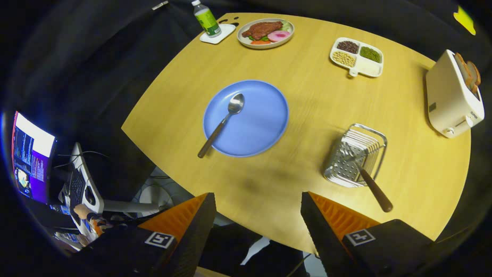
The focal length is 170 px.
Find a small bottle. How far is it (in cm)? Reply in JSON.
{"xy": [206, 18], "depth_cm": 48.4}
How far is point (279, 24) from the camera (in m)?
0.504
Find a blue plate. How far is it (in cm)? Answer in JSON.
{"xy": [260, 126], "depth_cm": 37.8}
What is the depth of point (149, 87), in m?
0.543
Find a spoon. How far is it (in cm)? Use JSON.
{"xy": [223, 123], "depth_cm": 38.4}
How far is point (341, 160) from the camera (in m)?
0.304
